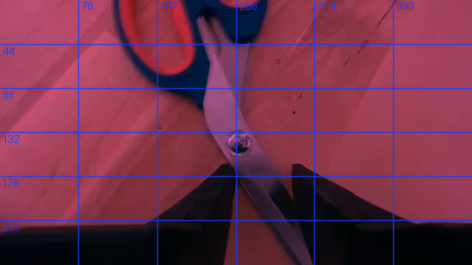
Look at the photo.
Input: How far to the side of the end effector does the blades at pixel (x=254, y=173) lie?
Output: Left 0.3 cm
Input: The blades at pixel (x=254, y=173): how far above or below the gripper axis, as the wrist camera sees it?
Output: Up 0.3 cm
